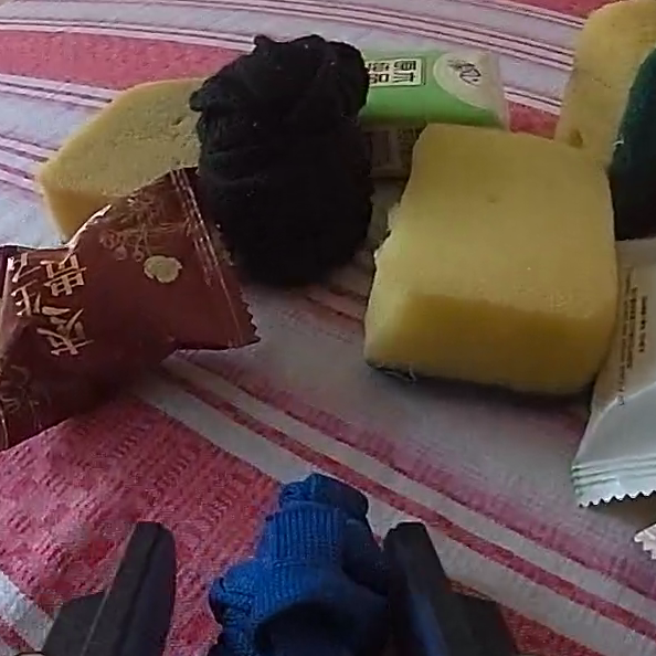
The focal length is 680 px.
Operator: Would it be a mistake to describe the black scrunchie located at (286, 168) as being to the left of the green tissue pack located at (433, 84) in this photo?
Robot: No.
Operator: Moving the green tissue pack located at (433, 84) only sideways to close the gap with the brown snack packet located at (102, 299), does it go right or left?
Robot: Left.
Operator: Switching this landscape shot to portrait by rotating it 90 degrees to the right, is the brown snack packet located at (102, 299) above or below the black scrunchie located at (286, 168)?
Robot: Above.
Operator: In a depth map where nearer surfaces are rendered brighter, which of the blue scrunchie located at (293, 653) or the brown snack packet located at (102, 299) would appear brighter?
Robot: The blue scrunchie.
